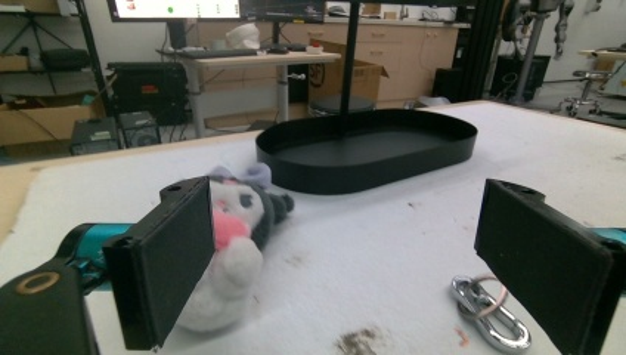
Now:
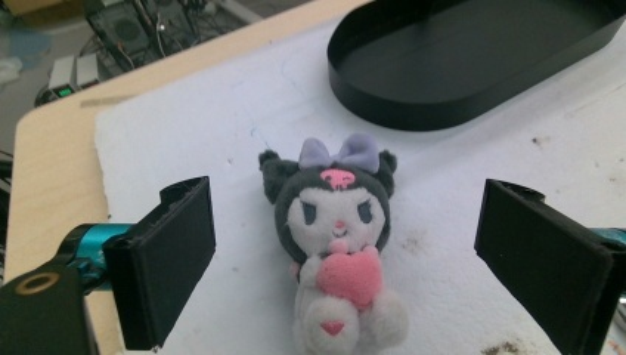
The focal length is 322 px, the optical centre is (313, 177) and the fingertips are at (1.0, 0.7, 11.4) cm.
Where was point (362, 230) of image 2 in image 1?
[239, 210]
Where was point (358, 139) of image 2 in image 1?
[257, 167]
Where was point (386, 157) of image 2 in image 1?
[284, 197]
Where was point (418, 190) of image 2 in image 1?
[310, 228]
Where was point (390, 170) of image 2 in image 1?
[286, 207]
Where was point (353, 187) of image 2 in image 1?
[241, 184]
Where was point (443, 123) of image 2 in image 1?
[341, 188]
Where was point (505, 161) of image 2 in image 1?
[385, 214]
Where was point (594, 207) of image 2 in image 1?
[450, 243]
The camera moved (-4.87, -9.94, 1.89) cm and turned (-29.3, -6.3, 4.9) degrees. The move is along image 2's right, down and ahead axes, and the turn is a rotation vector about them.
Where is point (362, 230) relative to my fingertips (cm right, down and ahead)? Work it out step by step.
Match in image 1: (239, 210)
Lens distortion: small
Without the rotation = (239, 210) rotated by (29.3, 6.3, -4.9) degrees = (268, 44)
Shift in y = 44 - 230 = -186 px
Pixels from centre = 44 - 177 = -133 px
Depth = (focal length * move down - pixels from centre * move ahead) / shift = (322 * (-9.94) - (-133) * 1.89) / (-186) = (-3200.68 - (-251.37)) / (-186) = -2949.31 / (-186) = 15.9 cm
Right of the camera = (x - centre x) * depth / focal length = (362 - 313) * 15.9 / 322 = 2.4 cm
Down from the camera = (y - centre y) * depth / focal length = (230 - 177) * 15.9 / 322 = 2.6 cm
Offset = (right, down, depth) - fingertips = (2.4, 2.6, 15.9) - (1.0, 0.7, 11.4) = (1.4, 1.9, 4.5) cm
Between the fingers? no
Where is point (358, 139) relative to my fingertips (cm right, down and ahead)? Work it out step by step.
Match in image 1: (257, 167)
Lens distortion: small
Without the rotation = (257, 167) rotated by (29.3, 6.3, -4.9) degrees = (279, -11)
Shift in y = -11 - 139 = -150 px
Pixels from centre = -11 - 177 = -188 px
Depth = (focal length * move down - pixels from centre * move ahead) / shift = (322 * (-9.94) - (-188) * 1.89) / (-150) = (-3200.68 - (-355.32)) / (-150) = -2845.36 / (-150) = 19.0 cm
Right of the camera = (x - centre x) * depth / focal length = (358 - 313) * 19.0 / 322 = 2.7 cm
Down from the camera = (y - centre y) * depth / focal length = (139 - 177) * 19.0 / 322 = -2.2 cm
Offset = (right, down, depth) - fingertips = (2.7, -2.2, 19.0) - (1.0, 0.7, 11.4) = (1.7, -2.9, 7.6) cm
Between the fingers? no
